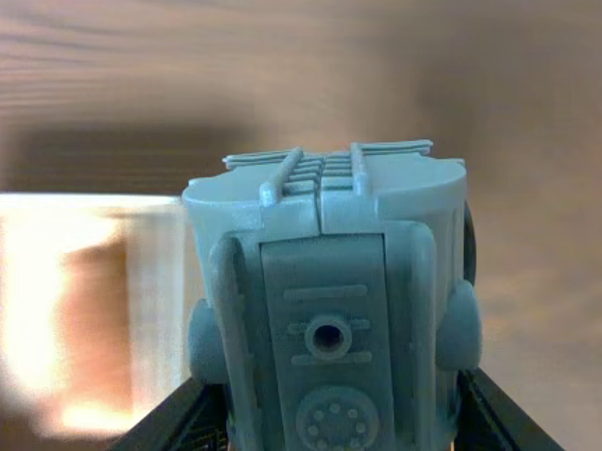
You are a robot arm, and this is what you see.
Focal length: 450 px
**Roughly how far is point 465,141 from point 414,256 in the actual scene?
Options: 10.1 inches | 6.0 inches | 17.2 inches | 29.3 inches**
10.1 inches

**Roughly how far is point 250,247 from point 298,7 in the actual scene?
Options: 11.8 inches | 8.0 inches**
11.8 inches

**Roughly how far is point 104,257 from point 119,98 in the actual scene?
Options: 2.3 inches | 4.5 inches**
4.5 inches

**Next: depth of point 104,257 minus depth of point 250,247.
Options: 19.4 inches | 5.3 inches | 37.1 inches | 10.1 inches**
10.1 inches

